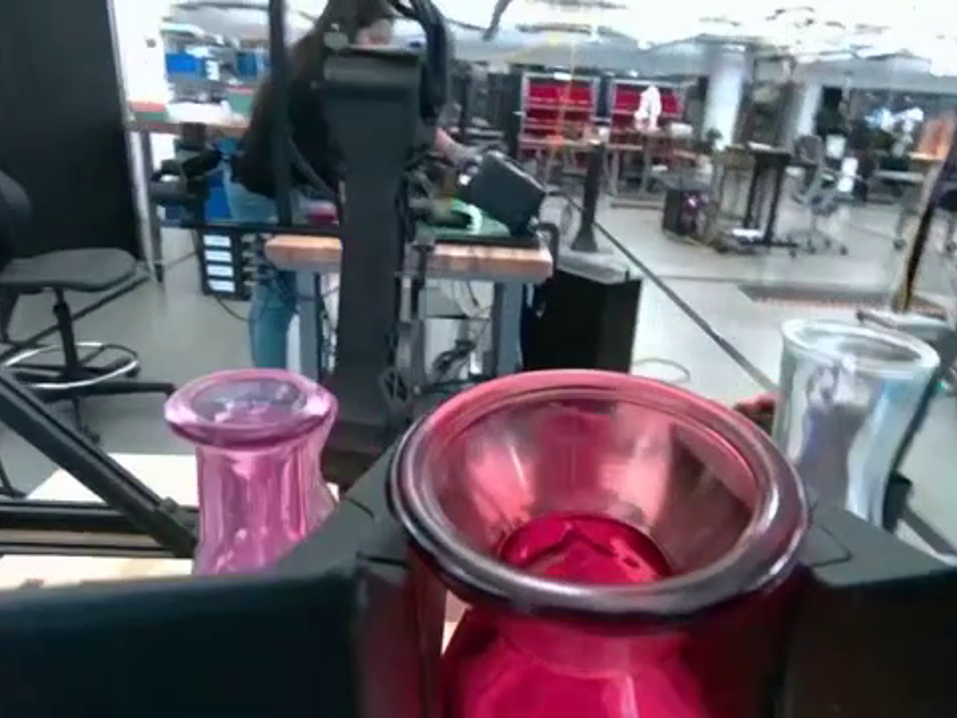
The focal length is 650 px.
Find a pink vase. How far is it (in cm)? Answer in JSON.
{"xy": [599, 499], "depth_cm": 9.8}
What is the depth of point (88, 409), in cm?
249.6
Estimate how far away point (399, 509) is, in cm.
7.1
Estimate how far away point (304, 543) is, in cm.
6.4
